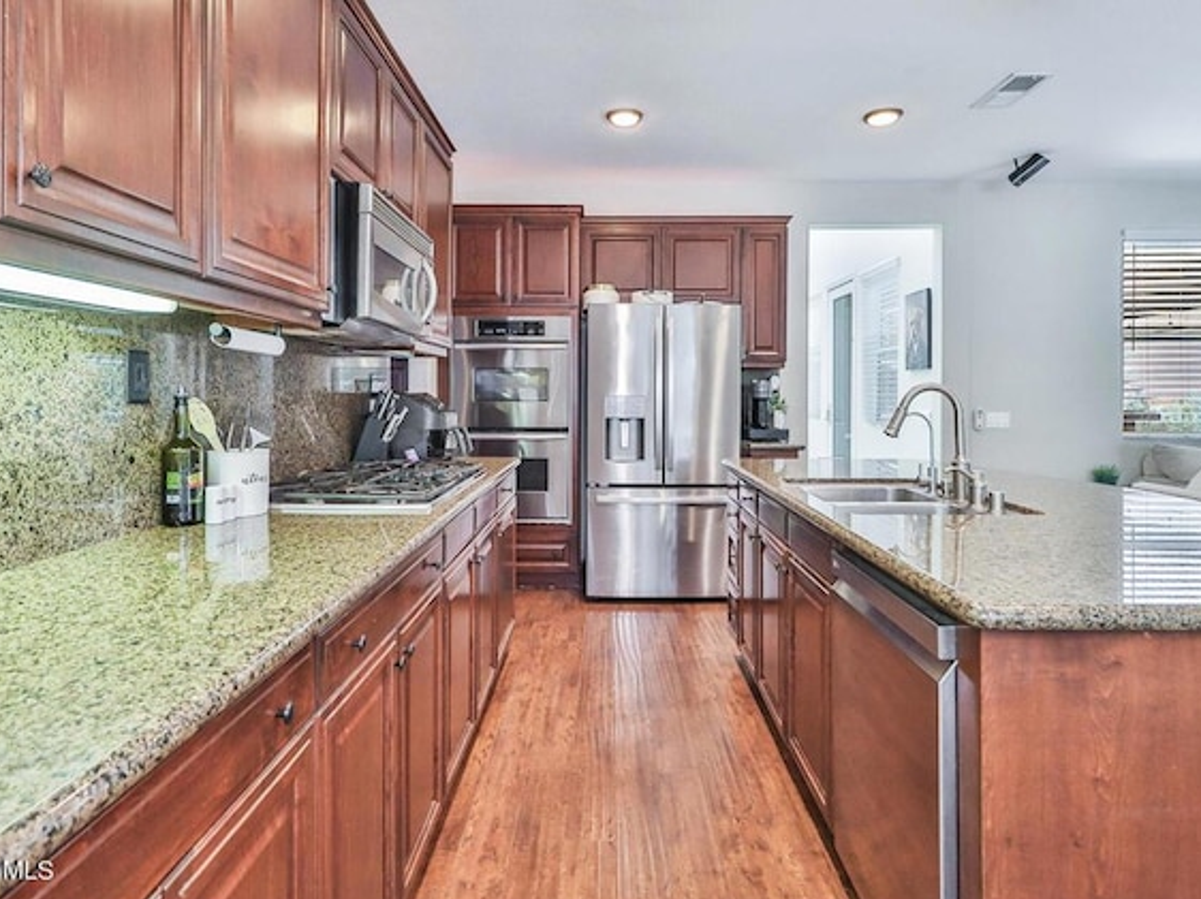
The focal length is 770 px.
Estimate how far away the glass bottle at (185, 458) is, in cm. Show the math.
Edges: (183, 392), (182, 526)
Real size ≈ 29.9 cm
Size in the image = √((183 - 182)² + (526 - 392)²) = 134 px
Distance from the camera = focal length × real size / size in the image = 770 × 29.9 / 134 = 171.8 cm
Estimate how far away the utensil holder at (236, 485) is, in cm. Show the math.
Edges: (236, 448), (236, 518)
Real size ≈ 16.3 cm
Size in the image = 518 - 448 = 70 px
Distance from the camera = focal length × real size / size in the image = 770 × 16.3 / 70 = 179.3 cm
